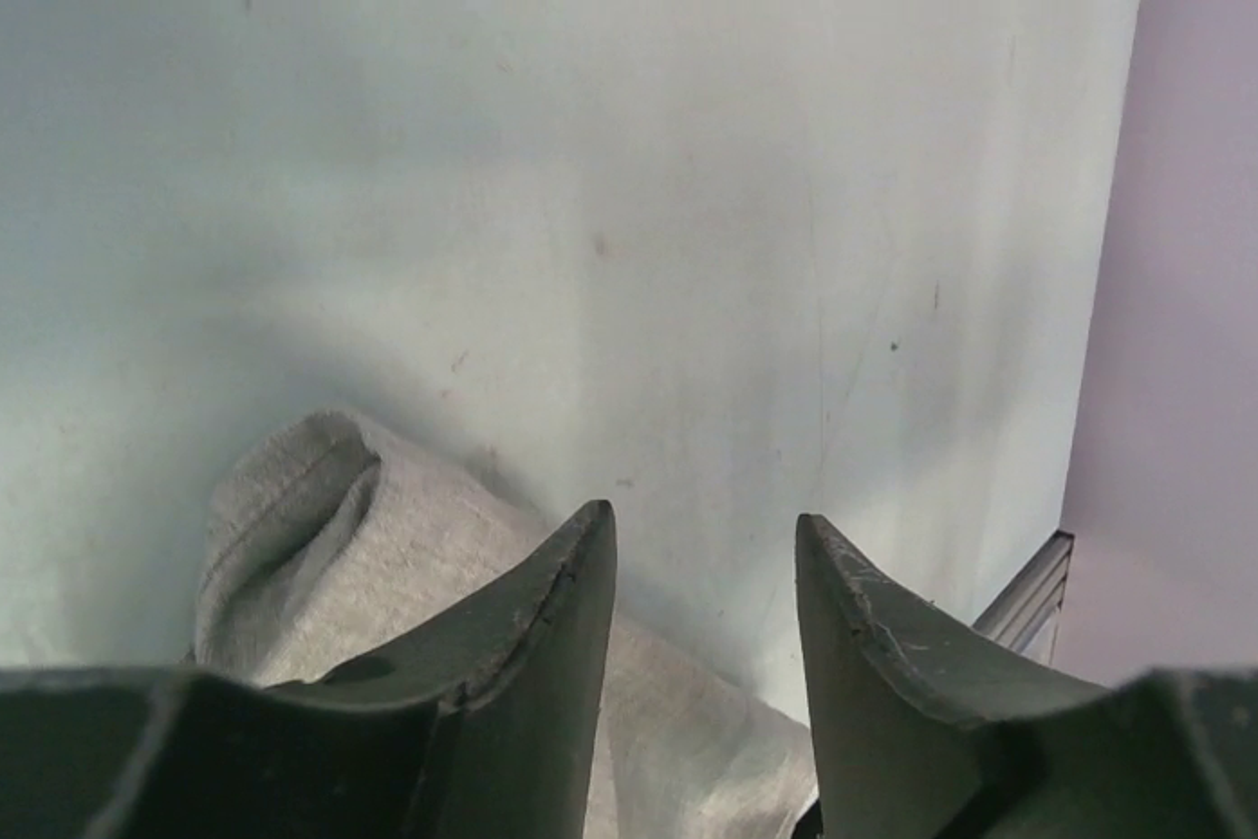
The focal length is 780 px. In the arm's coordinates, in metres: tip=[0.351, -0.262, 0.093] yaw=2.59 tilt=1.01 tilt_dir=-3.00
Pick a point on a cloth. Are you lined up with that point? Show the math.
Cloth: pixel (360, 533)
Going straight down, the gripper lands at: (451, 442)
Gap right in the image ≈ -0.037 m
Gap up in the image ≈ -0.005 m
Image right, in the arm's axes = (cos(yaw), sin(yaw)) = (cos(2.59), sin(2.59)) = (-0.852, 0.524)
Image up, in the arm's axes = (-sin(yaw), cos(yaw)) = (-0.524, -0.852)
Move = gap right × image right + gap up × image up = -0.037 × (-0.852, 0.524) + (-0.005) × (-0.524, -0.852) = (0.034, -0.015) m
Target = tip + move = (0.351, -0.262) + (0.034, -0.015) = (0.385, -0.277) m
Distance to move = √(0.034² + (-0.015)²) = 0.037 m
Lined up (within 0.02 m)? 0.037 ≥ 0.02, so no
